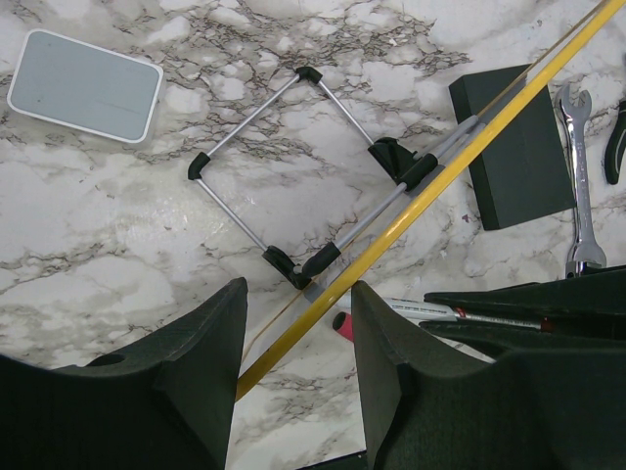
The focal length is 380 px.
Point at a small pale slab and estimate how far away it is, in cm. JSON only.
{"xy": [83, 83], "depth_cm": 30.8}
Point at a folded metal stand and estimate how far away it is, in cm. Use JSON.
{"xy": [395, 160], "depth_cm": 37.1}
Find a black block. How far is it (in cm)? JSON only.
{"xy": [514, 147], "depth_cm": 38.7}
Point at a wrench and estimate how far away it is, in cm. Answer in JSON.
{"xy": [577, 176], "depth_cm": 42.8}
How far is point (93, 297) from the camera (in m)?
0.320
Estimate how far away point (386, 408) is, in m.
0.076
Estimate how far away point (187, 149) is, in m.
0.340
